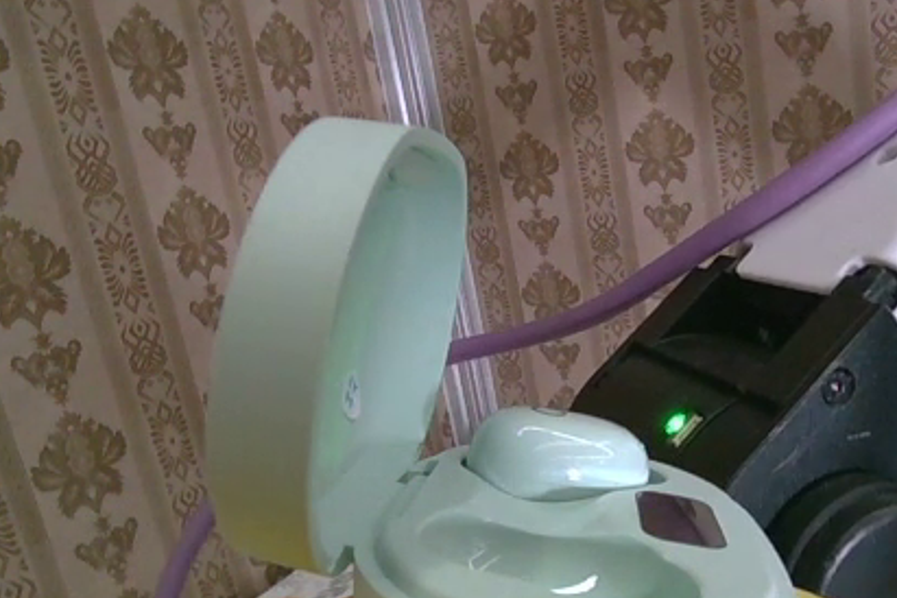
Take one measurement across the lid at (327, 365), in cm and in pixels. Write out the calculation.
Physical span: about 4.4 cm
Edge pixels: (290, 563), (374, 122)
Span in the image = sqrt((374 - 290)^2 + (563 - 122)^2) = 449 px
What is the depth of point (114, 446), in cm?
60.5
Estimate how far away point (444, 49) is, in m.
0.866
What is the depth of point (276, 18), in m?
0.752
